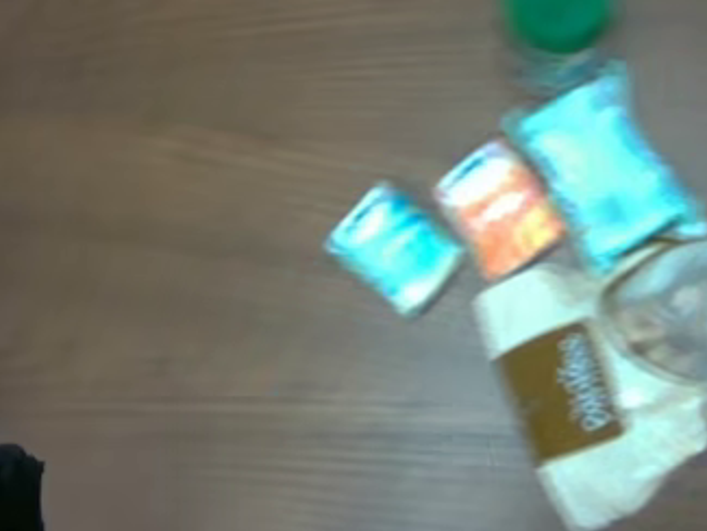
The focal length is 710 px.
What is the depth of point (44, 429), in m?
0.499
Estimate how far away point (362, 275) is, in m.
0.475
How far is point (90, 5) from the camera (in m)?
0.565
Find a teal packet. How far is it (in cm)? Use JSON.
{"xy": [390, 244], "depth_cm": 44.5}
